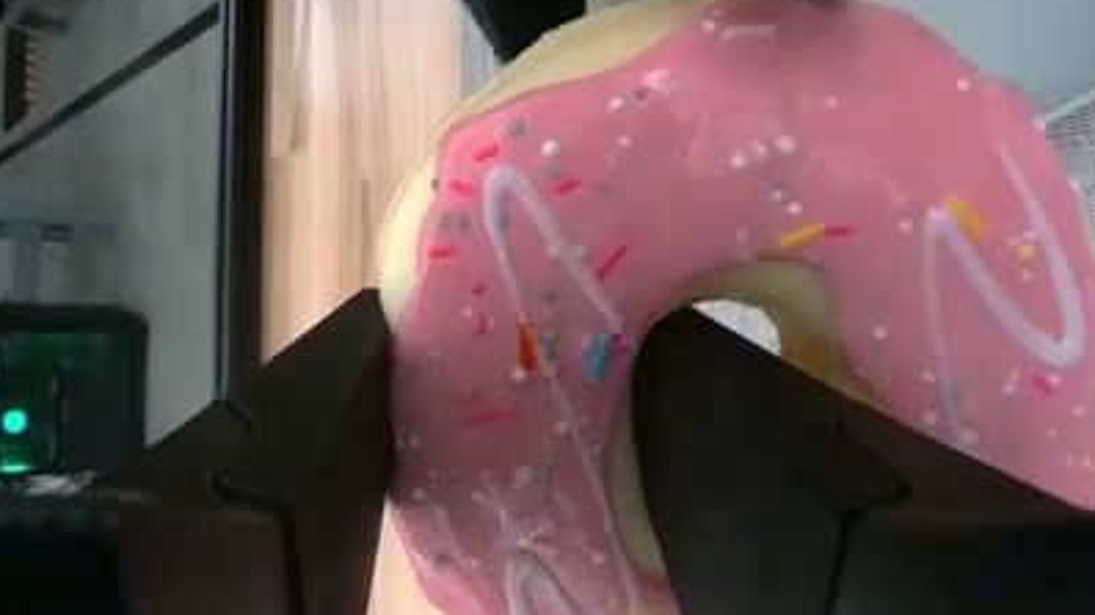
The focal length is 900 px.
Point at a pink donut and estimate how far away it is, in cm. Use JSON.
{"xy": [732, 142], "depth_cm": 8.0}
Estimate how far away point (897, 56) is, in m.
0.083
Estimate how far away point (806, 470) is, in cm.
6.3
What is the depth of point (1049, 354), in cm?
8.2
